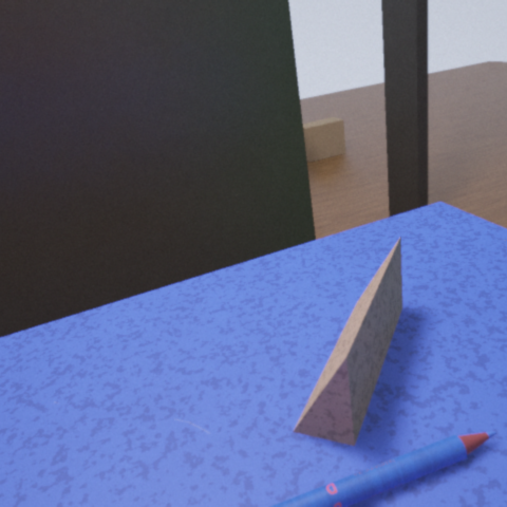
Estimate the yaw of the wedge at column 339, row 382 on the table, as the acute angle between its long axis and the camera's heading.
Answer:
about 31 degrees
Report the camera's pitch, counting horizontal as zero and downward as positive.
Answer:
about 26 degrees
